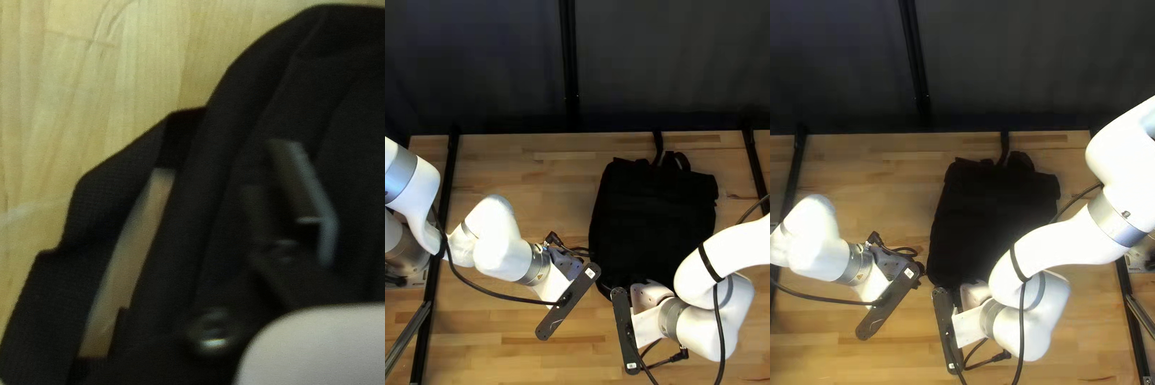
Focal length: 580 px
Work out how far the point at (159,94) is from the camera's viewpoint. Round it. 9 inches
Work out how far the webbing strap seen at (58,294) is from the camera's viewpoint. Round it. 8 inches
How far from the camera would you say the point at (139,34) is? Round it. 8 inches
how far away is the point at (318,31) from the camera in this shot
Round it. 9 inches
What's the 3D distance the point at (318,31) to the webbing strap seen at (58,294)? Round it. 5 inches
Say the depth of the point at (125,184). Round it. 8 inches
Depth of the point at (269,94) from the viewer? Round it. 8 inches
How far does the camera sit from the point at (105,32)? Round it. 8 inches
